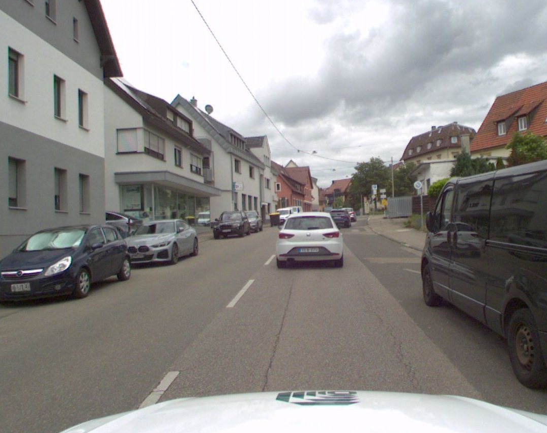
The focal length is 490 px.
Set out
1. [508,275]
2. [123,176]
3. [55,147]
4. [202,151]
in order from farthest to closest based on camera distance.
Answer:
[202,151]
[123,176]
[55,147]
[508,275]

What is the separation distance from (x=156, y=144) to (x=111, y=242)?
65.2 ft

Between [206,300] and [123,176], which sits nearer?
[206,300]

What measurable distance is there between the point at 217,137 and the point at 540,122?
2972cm

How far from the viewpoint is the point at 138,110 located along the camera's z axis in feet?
93.2

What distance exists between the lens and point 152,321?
7241 mm

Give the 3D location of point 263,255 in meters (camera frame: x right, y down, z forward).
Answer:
(-0.28, 1.31, 16.81)

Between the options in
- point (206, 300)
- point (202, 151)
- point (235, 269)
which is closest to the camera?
point (206, 300)

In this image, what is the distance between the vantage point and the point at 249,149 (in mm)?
60212

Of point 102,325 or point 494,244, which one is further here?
point 102,325

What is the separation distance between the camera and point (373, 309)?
7.27m

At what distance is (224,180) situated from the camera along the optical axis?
153 feet

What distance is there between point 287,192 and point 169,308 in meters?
70.7

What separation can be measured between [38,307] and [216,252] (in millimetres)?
10267

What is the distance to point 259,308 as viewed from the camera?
7.59 m

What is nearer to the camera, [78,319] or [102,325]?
[102,325]

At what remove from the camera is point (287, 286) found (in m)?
9.63

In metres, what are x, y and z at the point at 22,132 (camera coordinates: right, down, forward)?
(-7.61, -2.54, 15.68)

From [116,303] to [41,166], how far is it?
942cm

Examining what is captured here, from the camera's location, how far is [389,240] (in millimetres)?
22419

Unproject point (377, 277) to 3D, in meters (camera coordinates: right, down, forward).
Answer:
(2.31, 1.32, 10.68)

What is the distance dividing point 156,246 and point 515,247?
42.1 feet

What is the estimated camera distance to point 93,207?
20.4m
